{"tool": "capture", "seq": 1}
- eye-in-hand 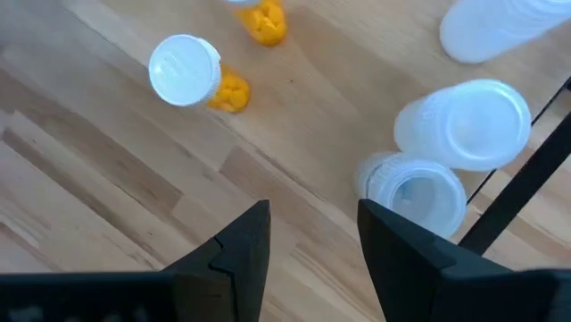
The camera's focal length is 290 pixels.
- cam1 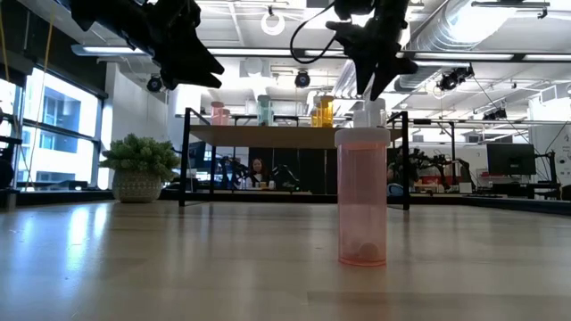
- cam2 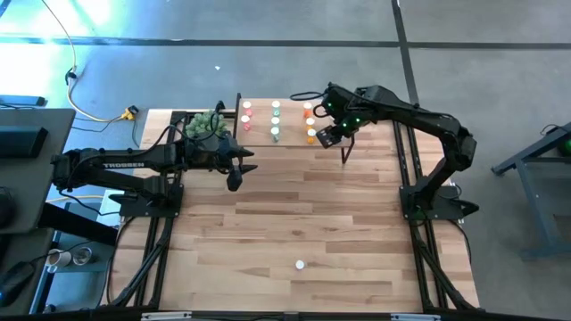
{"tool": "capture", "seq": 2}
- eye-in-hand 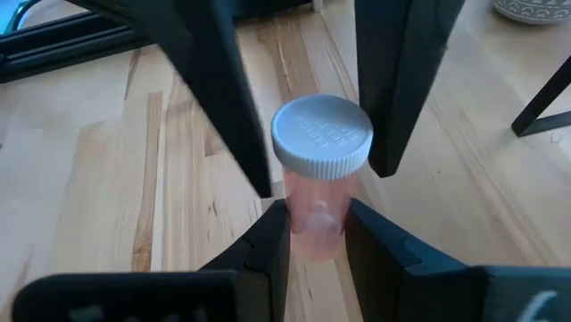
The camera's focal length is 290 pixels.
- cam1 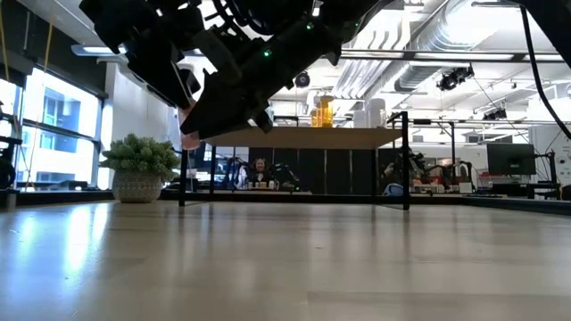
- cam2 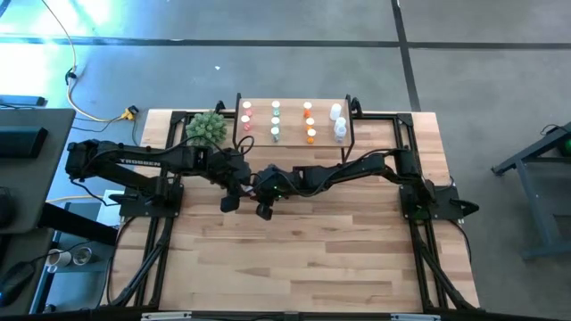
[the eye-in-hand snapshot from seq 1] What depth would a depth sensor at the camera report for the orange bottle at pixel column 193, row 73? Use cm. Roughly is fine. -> roughly 11 cm
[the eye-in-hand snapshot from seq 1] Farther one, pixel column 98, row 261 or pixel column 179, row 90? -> pixel column 98, row 261
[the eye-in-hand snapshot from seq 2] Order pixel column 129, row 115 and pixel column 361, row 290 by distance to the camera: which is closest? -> pixel column 361, row 290
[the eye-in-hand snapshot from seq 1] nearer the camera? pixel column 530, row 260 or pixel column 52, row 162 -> pixel column 530, row 260
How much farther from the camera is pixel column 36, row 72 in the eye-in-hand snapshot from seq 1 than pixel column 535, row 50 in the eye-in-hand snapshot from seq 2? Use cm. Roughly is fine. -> 9 cm
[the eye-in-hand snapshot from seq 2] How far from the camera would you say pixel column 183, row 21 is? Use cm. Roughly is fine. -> roughly 6 cm
